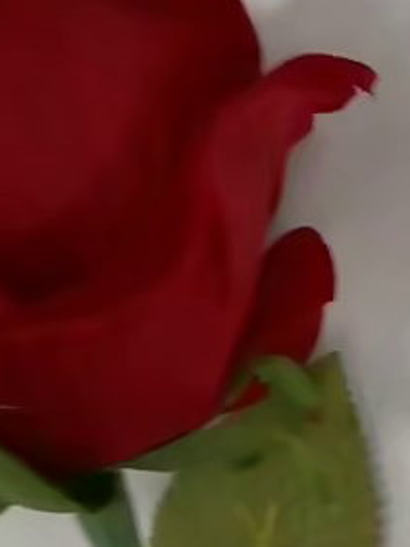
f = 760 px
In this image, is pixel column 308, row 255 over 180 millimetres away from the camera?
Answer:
No.
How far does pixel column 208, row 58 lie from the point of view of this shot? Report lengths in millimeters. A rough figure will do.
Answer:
119
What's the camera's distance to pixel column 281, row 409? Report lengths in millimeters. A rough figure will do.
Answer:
129
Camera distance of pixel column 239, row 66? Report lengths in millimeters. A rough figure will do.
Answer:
120
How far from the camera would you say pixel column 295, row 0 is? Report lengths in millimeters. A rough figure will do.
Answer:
119
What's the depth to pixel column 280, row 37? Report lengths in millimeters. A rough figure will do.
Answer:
120
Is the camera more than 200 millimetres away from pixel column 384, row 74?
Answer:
No.
